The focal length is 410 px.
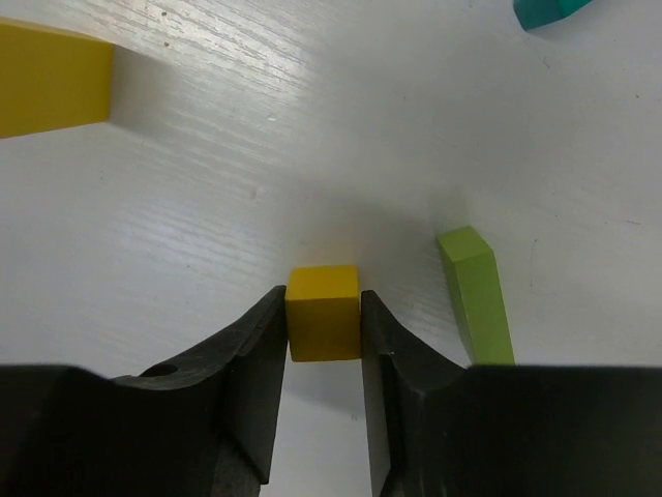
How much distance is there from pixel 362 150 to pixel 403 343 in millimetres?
72

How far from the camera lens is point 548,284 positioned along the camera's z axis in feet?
0.515

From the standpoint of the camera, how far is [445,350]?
6.65 inches

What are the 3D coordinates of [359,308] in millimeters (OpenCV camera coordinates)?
(6, 21, 134)

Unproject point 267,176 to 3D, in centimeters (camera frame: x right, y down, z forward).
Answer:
(-2.5, -2.4, 14.2)

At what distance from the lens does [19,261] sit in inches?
6.08

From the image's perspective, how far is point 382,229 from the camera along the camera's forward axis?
0.489 ft

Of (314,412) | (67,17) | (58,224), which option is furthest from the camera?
(314,412)

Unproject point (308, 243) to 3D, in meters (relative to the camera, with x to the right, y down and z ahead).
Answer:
(-0.012, -0.001, 0.151)

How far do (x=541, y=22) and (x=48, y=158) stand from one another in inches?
6.46

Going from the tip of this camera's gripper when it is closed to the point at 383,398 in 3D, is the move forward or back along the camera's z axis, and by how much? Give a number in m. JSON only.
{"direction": "back", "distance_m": 0.077}

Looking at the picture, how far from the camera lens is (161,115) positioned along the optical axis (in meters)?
0.134

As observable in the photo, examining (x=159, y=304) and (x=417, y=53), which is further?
(x=159, y=304)

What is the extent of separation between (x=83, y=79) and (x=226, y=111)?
0.041 meters

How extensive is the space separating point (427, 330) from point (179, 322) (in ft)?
0.331

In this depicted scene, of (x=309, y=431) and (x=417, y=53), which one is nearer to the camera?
(x=417, y=53)

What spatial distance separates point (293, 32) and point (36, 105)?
2.87 inches

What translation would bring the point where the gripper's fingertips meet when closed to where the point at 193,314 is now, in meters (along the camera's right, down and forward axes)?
(-0.053, 0.009, 0.014)

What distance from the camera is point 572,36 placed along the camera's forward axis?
12.5 centimetres

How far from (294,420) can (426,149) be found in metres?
0.131

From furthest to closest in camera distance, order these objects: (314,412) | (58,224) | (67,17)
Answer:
(314,412), (58,224), (67,17)

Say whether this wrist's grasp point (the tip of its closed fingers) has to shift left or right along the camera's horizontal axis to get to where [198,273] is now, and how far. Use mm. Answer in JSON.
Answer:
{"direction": "left", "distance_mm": 49}

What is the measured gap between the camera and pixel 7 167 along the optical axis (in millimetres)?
141

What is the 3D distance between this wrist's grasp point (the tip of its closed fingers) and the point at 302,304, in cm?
1.8

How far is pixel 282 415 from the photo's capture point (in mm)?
182

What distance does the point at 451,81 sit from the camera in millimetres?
130
